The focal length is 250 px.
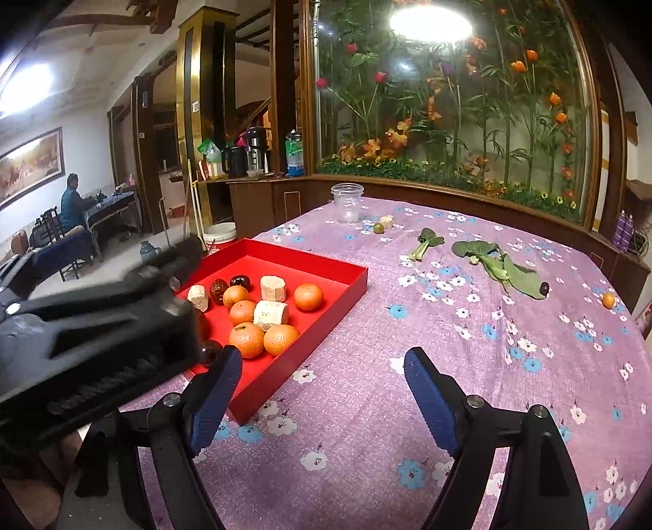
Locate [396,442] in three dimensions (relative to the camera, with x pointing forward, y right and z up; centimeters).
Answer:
(15.3, 5.6, -12.1)

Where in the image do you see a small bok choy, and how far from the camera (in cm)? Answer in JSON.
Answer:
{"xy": [424, 241], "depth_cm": 46.4}

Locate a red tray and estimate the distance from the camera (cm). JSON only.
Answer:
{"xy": [326, 261], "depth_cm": 34.8}

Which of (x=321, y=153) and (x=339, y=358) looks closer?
(x=339, y=358)

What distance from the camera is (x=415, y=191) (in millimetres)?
1248

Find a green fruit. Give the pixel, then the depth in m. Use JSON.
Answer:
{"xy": [379, 228], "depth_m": 0.510}

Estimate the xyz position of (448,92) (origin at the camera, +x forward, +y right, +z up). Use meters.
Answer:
(0.926, 0.682, 1.019)

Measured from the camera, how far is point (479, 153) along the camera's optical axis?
1.044 metres

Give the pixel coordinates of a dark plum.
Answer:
(544,288)

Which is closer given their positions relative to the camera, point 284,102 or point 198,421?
point 198,421

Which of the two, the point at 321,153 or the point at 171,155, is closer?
the point at 321,153

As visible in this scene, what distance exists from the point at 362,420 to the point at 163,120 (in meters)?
5.405

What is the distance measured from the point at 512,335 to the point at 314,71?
1.723 meters

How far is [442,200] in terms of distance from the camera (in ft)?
3.918

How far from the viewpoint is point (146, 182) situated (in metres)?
2.736

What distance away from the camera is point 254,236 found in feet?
5.844

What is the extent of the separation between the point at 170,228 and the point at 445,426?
3886mm

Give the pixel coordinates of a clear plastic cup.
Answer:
(347, 203)

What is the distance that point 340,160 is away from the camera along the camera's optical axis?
4.726ft

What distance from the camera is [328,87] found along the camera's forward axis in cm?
122.6

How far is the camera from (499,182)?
104.7 centimetres

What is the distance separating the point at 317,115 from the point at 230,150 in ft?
2.151
